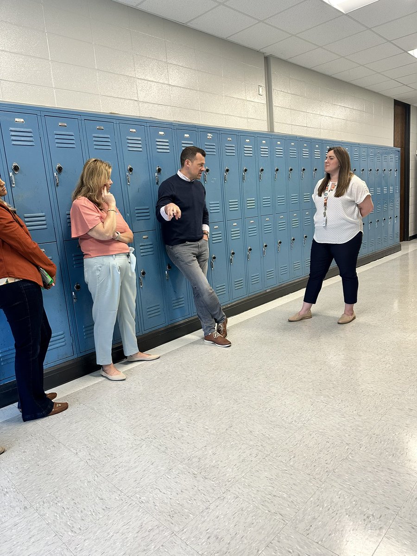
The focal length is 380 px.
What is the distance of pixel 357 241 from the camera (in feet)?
11.3

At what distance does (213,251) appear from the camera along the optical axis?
12.8ft

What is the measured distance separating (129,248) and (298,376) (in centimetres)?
152

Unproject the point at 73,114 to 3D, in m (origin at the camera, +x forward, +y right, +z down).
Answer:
(2.76, -0.98, -1.20)

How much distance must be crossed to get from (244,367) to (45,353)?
139 centimetres

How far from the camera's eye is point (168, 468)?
5.84 ft

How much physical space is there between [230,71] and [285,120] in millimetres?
1206

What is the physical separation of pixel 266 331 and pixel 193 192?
145 centimetres

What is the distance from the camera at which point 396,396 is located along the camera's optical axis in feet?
7.41

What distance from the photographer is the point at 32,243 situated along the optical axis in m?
2.08

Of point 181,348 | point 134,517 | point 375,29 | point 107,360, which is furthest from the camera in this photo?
point 375,29

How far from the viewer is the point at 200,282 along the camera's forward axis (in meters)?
3.22

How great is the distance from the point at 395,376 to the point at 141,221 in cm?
228

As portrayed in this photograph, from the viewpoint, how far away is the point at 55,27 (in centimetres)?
311

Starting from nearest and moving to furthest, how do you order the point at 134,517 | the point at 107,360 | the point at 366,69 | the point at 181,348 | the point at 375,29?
the point at 134,517, the point at 107,360, the point at 181,348, the point at 375,29, the point at 366,69

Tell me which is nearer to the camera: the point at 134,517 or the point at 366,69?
the point at 134,517

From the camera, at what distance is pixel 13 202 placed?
99.6 inches

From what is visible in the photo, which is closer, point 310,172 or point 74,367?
point 74,367

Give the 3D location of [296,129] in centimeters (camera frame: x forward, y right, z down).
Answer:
(559, 131, -221)

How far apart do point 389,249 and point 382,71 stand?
310 centimetres

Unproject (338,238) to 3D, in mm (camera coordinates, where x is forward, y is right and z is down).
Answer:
(3441, 1182, -361)

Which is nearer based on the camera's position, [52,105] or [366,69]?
[52,105]

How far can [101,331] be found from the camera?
2.71m
